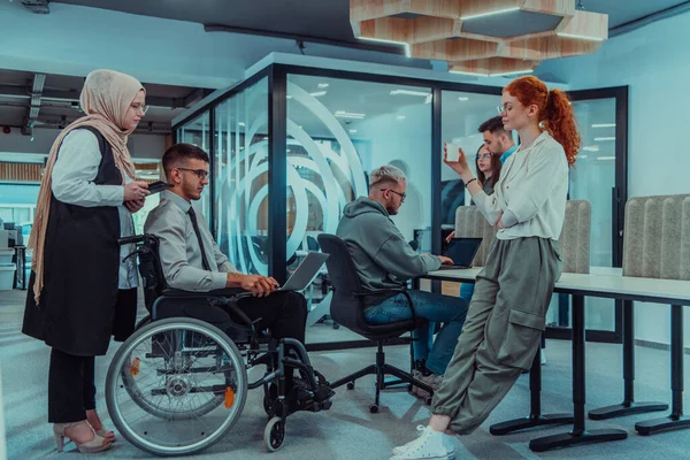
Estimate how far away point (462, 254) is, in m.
3.652
